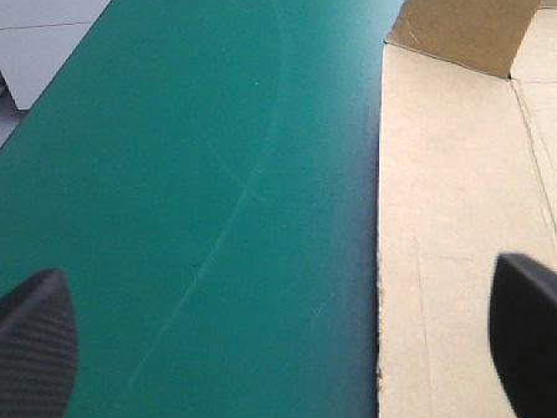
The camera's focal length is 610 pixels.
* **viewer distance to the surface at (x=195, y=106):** 469 mm.
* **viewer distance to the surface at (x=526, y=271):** 109 mm.
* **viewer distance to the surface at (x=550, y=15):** 509 mm.
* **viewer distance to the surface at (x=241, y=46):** 524 mm.
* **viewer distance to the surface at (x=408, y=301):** 328 mm.
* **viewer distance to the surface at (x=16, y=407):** 99 mm.
